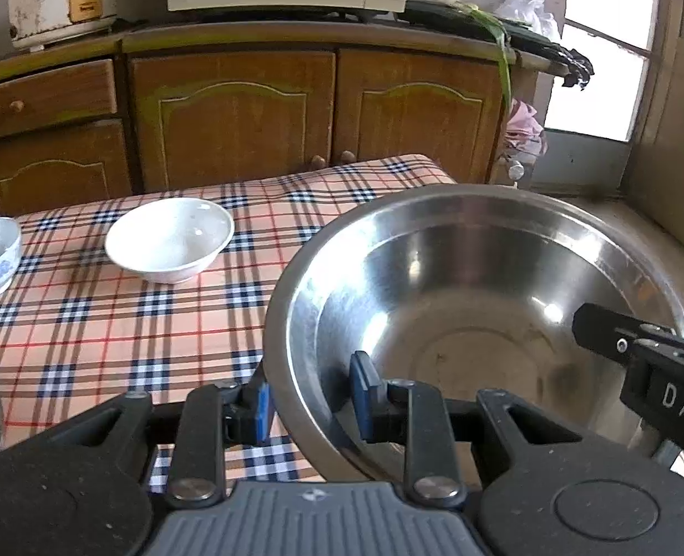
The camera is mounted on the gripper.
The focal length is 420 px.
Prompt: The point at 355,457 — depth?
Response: 4.5 inches

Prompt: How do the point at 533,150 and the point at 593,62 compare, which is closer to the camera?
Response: the point at 533,150

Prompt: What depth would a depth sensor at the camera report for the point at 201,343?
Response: 15.3 inches

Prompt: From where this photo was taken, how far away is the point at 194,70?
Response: 24.5 inches

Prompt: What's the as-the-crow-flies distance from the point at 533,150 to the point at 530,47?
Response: 13.5 inches

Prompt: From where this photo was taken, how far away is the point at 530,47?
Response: 29.6 inches

